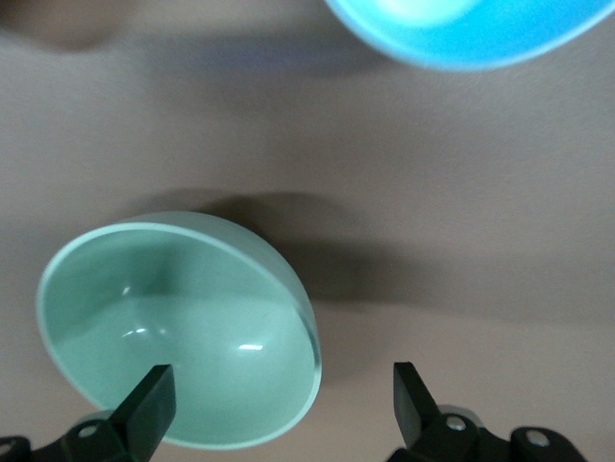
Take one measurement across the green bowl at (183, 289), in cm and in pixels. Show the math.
Actual size ~ 13.1 cm
Opposite edges: (53, 258), (316, 390)
Apparent size = sqrt((316 - 53)**2 + (390 - 258)**2) = 294 px
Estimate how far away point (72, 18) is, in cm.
17.0
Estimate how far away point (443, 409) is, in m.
0.23
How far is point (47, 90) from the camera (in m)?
0.19
